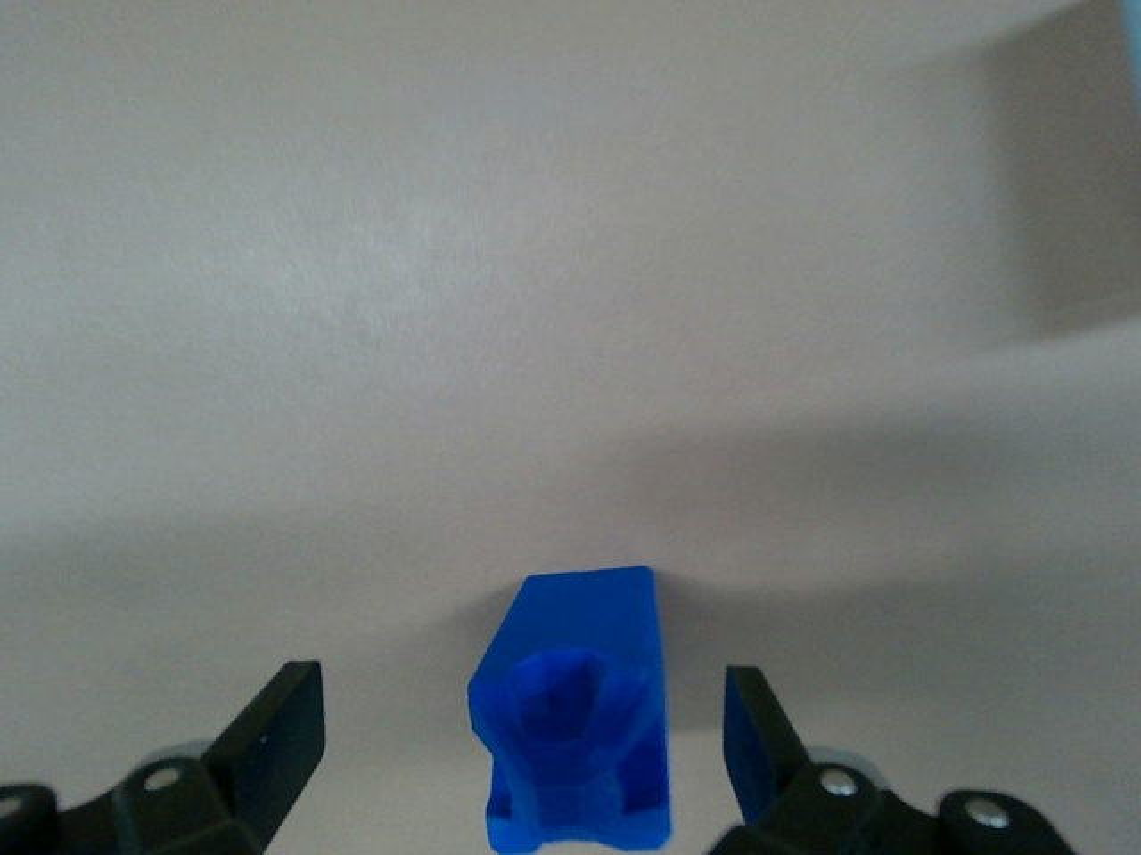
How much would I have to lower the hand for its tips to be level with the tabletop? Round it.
I'd estimate 8 cm.
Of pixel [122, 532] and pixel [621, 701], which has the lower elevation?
It's pixel [122, 532].
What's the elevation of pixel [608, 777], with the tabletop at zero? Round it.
Its height is 8 cm.
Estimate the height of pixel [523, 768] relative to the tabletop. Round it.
Its height is 8 cm.
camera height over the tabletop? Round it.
The camera is at 23 cm.
